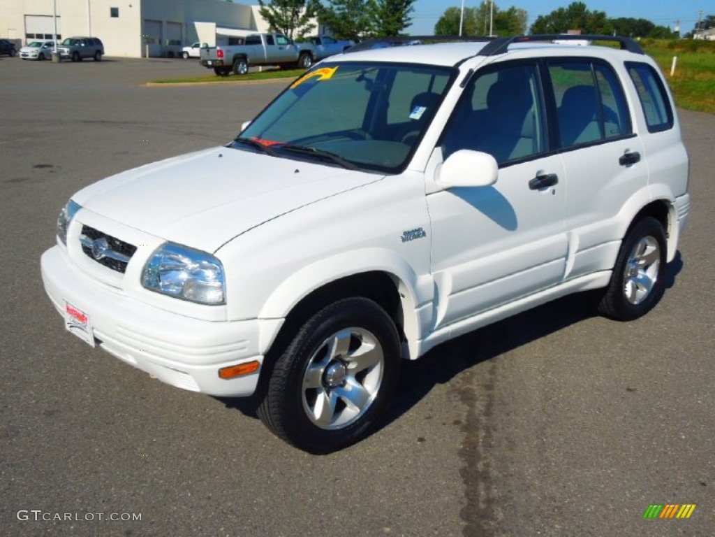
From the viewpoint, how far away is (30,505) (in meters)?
3.27

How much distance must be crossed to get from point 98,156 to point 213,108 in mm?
8488

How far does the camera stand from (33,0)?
67.6m

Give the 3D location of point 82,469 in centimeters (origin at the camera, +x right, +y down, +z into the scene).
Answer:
(-127, 93, 354)

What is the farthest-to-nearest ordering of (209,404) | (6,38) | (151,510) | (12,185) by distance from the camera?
(6,38) > (12,185) > (209,404) > (151,510)

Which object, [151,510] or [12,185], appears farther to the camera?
[12,185]

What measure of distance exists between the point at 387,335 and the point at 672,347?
2.41m

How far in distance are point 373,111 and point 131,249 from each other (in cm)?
187

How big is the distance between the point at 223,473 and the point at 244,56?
1395 inches

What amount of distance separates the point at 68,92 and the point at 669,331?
22.5 metres

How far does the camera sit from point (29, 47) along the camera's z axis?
53000mm

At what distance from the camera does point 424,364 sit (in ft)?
15.8

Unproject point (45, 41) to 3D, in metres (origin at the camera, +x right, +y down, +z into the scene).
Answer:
(-22.05, -15.99, 54.03)

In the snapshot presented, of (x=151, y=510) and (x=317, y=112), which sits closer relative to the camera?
(x=151, y=510)

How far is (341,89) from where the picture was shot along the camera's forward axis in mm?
4898

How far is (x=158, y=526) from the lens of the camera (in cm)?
318

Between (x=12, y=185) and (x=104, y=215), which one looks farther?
(x=12, y=185)

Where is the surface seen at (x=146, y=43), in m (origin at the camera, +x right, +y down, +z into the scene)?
(-19.24, -20.51, 69.75)

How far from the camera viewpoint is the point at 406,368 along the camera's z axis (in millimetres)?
4742

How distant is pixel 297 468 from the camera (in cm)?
363

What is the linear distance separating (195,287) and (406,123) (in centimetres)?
164

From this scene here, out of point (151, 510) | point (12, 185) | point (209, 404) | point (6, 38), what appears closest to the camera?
point (151, 510)

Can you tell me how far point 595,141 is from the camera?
194 inches
